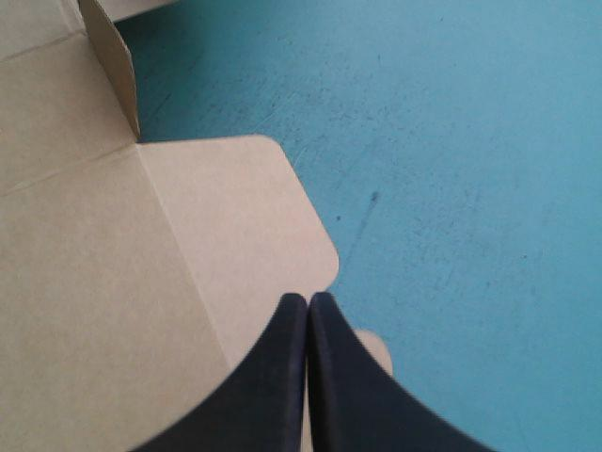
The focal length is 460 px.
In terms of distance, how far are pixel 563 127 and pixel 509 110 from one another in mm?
55

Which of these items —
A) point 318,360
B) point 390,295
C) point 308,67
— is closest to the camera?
point 318,360

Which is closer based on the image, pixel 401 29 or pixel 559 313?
pixel 559 313

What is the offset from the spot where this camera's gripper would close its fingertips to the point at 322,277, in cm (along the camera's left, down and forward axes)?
(-1.5, 2.3, 22.9)

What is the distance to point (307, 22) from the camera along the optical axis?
0.45 meters

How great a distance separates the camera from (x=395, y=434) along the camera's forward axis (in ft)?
0.21

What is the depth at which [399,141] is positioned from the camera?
0.41 meters

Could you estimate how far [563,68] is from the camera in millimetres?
474

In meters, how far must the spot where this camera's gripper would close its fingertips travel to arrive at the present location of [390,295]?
0.24

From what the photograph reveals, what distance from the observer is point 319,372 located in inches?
3.45

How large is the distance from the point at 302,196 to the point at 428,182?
0.11 meters

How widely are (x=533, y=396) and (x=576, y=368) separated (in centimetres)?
4.4

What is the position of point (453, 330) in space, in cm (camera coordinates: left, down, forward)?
(-11.6, 9.5, 35.2)

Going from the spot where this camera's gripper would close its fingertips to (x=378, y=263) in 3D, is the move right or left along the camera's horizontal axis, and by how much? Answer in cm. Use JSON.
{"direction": "right", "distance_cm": 6.0}

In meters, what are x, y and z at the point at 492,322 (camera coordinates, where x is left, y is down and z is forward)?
(-0.147, 0.091, 0.359)

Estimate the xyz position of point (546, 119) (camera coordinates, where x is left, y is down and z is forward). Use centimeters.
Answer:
(-23.3, -8.0, 44.4)

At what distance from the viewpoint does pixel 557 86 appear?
46.3 cm

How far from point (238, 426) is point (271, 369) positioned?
0.02 meters

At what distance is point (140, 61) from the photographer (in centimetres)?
40.1

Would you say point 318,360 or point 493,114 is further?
point 493,114

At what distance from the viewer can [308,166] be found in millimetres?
387

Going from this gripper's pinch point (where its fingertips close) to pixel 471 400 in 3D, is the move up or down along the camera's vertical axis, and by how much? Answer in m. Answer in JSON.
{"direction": "down", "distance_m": 0.108}

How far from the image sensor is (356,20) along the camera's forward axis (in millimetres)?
457

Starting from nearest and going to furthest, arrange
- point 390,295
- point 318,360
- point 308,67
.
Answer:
point 318,360 → point 390,295 → point 308,67

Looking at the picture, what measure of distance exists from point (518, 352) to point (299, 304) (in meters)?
0.31

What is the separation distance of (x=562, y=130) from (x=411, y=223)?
18.9 centimetres
